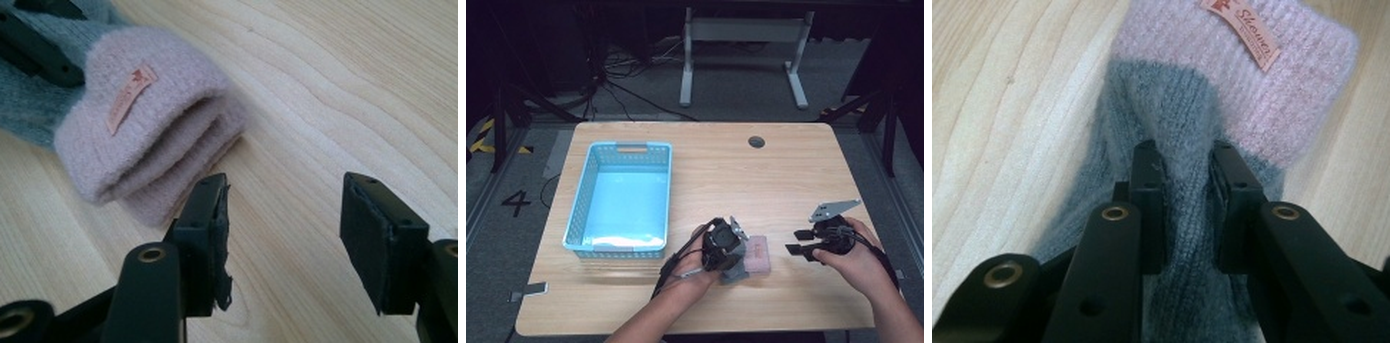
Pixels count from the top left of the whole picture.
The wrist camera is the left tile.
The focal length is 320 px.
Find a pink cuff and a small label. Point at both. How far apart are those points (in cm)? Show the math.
Pink cuff: at (146, 125), depth ≈ 13.3 cm
Small label: at (130, 97), depth ≈ 13.6 cm
Gap in the image plane ≈ 1.5 cm
Depth gap = 13.6 − 13.3 = 0.3 cm
Total distance = √(gap in the image plane² + depth gap²) = √(1.5² + 0.3²) = 1.5 cm
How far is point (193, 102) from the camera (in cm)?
13.7
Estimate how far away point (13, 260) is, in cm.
16.7
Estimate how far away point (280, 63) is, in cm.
19.5
